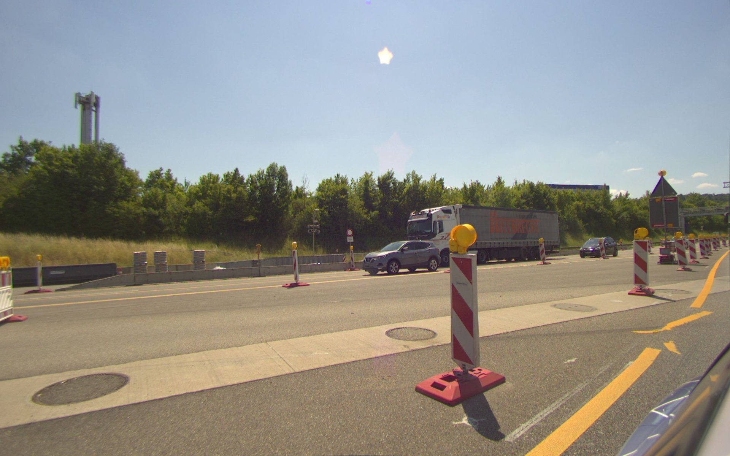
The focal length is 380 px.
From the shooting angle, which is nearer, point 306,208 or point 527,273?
point 527,273

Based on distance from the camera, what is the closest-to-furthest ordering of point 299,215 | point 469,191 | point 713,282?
point 713,282
point 299,215
point 469,191

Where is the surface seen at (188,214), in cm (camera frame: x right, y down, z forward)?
(-2145, -108, 4727)

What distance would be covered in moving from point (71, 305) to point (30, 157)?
5453 cm

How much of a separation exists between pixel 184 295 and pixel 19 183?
46206mm

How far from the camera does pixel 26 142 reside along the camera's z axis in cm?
4887

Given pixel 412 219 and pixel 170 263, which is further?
pixel 170 263

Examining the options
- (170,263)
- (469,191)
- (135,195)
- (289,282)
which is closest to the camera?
(289,282)

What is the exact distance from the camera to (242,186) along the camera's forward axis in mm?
50775

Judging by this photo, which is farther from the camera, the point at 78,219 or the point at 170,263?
the point at 78,219

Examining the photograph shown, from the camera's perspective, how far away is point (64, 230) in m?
41.2

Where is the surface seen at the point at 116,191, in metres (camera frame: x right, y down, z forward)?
(-27.92, -3.54, 43.32)

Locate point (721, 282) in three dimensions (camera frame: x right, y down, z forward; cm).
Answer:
(996, 156, 1040)

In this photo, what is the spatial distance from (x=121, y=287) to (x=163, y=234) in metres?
31.3

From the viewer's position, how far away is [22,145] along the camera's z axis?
4859 cm

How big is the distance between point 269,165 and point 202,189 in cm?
940

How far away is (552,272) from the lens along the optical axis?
15.1m

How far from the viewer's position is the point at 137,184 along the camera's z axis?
170 ft

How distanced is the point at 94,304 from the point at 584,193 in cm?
8688

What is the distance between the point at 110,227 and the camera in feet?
138

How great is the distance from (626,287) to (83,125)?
2878 inches

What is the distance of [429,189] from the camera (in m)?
56.5

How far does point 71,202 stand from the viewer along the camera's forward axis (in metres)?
41.8
